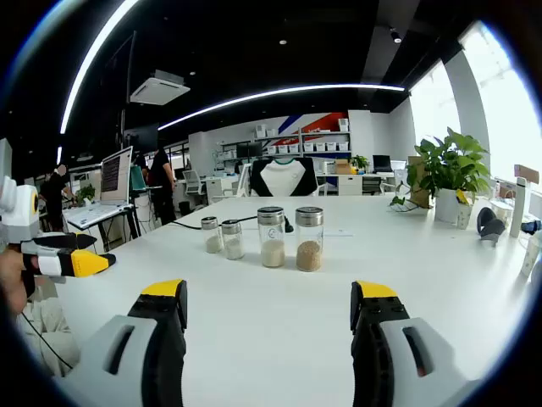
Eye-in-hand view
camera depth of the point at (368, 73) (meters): 2.46
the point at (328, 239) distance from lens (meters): 0.48
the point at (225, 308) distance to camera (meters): 0.25
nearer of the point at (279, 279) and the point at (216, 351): point at (216, 351)
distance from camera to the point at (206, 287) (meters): 0.30
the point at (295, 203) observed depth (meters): 0.95
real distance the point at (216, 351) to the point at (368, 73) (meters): 4.18
